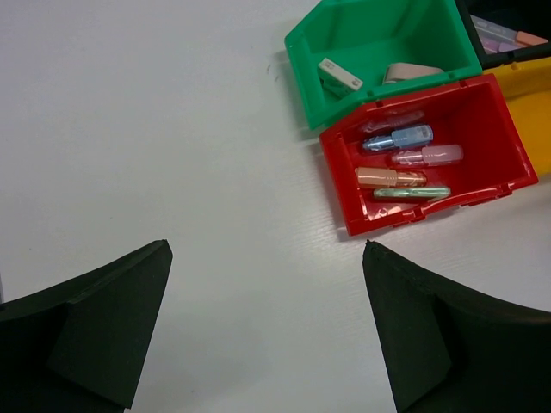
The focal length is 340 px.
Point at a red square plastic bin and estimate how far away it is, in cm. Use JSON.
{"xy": [466, 112], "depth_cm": 37.3}
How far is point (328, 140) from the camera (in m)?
0.370
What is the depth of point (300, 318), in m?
0.365
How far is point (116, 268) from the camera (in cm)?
10.8
